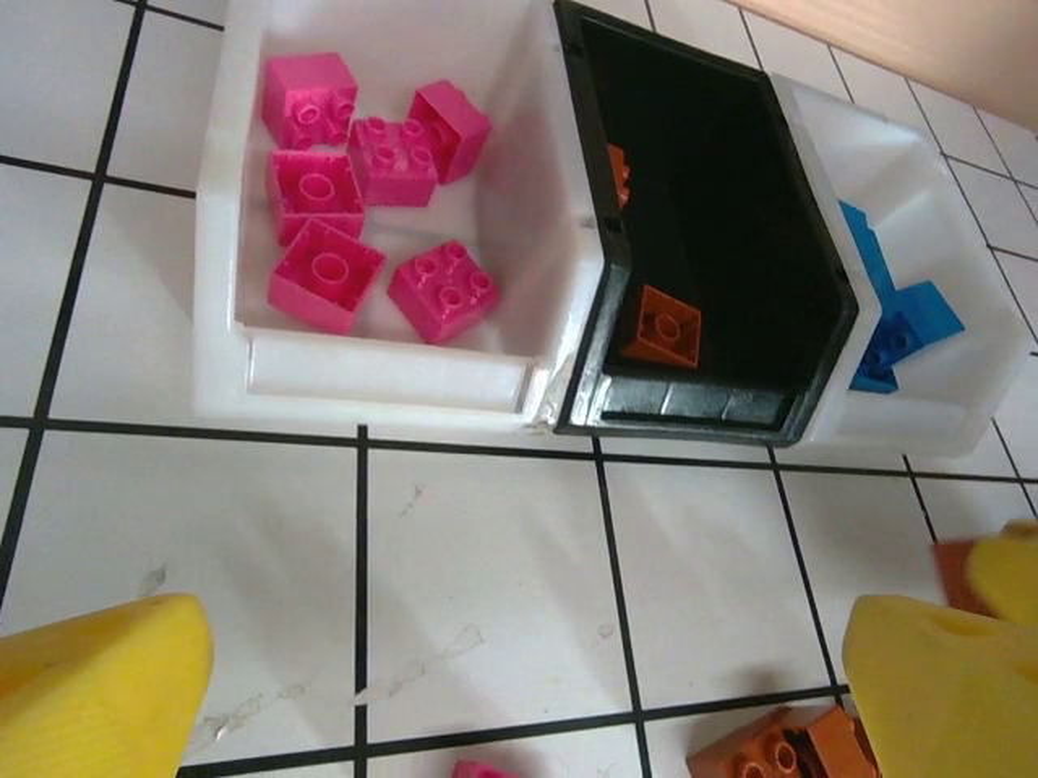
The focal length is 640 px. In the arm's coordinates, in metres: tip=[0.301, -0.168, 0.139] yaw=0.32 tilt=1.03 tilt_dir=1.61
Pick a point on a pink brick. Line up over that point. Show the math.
Pink brick: pixel (441, 290)
Where the gripper would land: (346, 689)
Gap right in the image ≈ 0.013 m
Gap up in the image ≈ 0.138 m
Image right, in the arm's axes = (cos(yaw), sin(yaw)) = (cos(0.32), sin(0.32)) = (0.949, 0.315)
Image up, in the arm's axes = (-sin(yaw), cos(yaw)) = (-0.315, 0.949)
Move = gap right · image right + gap up · image up = 0.013 · (0.949, 0.315) + 0.138 · (-0.315, 0.949) = (-0.031, 0.135) m
Target = tip + move = (0.301, -0.168) + (-0.031, 0.135) = (0.270, -0.033) m
Length of the move = √((-0.031)² + 0.135²) = 0.139 m
Already lined up (within 0.02 m)? 0.139 ≥ 0.02, so no
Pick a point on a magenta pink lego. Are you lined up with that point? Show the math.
Magenta pink lego: pixel (459, 130)
Where the gripper would land: (346, 689)
Gap right in the image ≈ 0.013 m
Gap up in the image ≈ 0.219 m
Image right, in the arm's axes = (cos(yaw), sin(yaw)) = (cos(0.32), sin(0.32)) = (0.949, 0.315)
Image up, in the arm's axes = (-sin(yaw), cos(yaw)) = (-0.315, 0.949)
Move = gap right · image right + gap up · image up = 0.013 · (0.949, 0.315) + 0.219 · (-0.315, 0.949) = (-0.057, 0.212) m
Target = tip + move = (0.301, -0.168) + (-0.057, 0.212) = (0.244, 0.044) m
Length of the move = √((-0.057)² + 0.212²) = 0.220 m
Lined up (within 0.02 m)? 0.220 ≥ 0.02, so no
